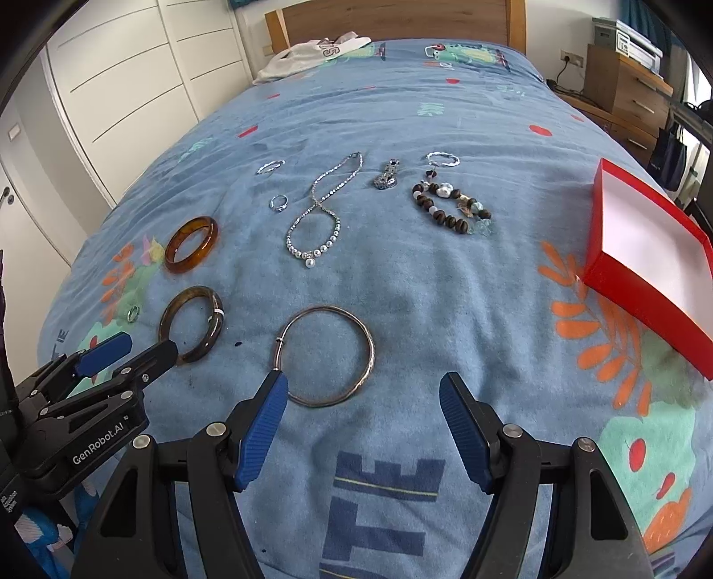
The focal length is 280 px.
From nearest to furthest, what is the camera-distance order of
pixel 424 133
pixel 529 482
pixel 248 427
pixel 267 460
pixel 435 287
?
1. pixel 529 482
2. pixel 248 427
3. pixel 267 460
4. pixel 435 287
5. pixel 424 133

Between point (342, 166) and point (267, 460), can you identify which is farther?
point (342, 166)

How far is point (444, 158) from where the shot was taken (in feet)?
0.90

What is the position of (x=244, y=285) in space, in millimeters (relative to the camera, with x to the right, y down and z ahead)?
(-99, -16, 216)

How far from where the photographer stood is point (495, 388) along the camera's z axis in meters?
0.14

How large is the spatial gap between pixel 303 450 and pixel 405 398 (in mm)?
68

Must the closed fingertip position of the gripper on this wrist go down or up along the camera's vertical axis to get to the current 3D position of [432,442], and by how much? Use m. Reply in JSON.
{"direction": "down", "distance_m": 0.040}

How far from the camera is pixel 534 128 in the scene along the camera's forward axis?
335 millimetres

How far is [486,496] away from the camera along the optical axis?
0.365 ft

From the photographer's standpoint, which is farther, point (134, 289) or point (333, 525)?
point (134, 289)

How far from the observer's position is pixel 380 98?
0.45 metres

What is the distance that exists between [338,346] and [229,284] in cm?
12.1

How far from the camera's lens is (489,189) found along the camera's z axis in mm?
235

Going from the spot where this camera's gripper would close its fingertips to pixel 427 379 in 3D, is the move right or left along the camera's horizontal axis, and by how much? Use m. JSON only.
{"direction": "right", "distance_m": 0.037}

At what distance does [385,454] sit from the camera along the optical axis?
13.6 cm

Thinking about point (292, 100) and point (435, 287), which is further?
point (292, 100)

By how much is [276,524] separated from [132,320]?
0.836ft

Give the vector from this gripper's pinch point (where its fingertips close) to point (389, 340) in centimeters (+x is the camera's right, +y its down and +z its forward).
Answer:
(1.6, -1.4, 4.0)

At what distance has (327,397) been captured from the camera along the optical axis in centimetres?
15.8

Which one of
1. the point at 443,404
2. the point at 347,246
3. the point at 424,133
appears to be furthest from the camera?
the point at 424,133

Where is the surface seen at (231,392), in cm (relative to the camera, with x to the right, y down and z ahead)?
(-9.0, 6.1, 16.7)

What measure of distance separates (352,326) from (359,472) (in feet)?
0.30

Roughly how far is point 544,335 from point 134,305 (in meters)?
0.39

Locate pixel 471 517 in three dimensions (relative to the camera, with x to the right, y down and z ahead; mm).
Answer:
(59, 116, 107)

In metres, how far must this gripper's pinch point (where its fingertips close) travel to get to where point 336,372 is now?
0.04

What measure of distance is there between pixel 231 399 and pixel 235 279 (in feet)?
0.35

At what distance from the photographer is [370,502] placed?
0.12 metres
